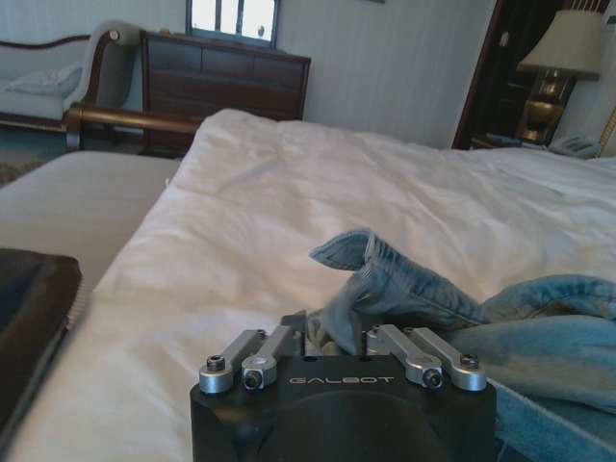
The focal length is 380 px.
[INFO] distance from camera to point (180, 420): 219 millimetres
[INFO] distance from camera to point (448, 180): 1009 millimetres
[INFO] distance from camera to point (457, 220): 667 millimetres
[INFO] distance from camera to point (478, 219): 680 millimetres
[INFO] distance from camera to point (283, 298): 376 millimetres
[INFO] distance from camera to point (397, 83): 3390 millimetres
